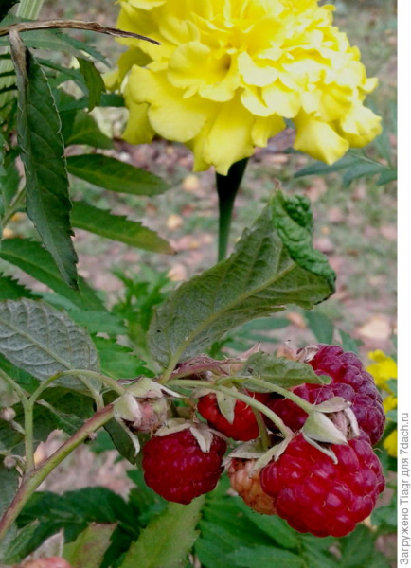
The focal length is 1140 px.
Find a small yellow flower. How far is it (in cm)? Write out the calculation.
Pixel: (381, 381)
Endpoints: (379, 349), (394, 456)
Span in pixels = sqrt((394 - 379)**2 + (456 - 349)**2) = 108 px
True span ~ 3.4 cm
Distance from the camera = focal length * true span / span in pixels = 1140 * 3.4 / 108 = 35.9 cm
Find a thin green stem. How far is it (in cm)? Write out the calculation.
Pixel: (235, 396)
Endpoints: (169, 381), (290, 430)
Span in pixels = sqrt((290 - 169)**2 + (430 - 381)**2) = 131 px
True span ~ 2.2 cm
Distance from the camera = focal length * true span / span in pixels = 1140 * 2.2 / 131 = 19.1 cm
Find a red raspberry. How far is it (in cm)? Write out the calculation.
Pixel: (324, 486)
Endpoints: (263, 488), (384, 484)
Span in pixels = sqrt((384 - 263)**2 + (488 - 484)**2) = 121 px
True span ~ 2.1 cm
Distance from the camera = focal length * true span / span in pixels = 1140 * 2.1 / 121 = 19.8 cm
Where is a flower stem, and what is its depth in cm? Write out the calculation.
Pixel: (227, 202)
Endpoints: (219, 261), (236, 162)
Span in pixels = sqrt((236 - 219)**2 + (261 - 162)**2) = 100 px
True span ~ 2.9 cm
Distance from the camera = focal length * true span / span in pixels = 1140 * 2.9 / 100 = 33.1 cm
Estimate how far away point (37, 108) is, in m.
0.209
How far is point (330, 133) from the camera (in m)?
0.304
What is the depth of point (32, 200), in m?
0.212
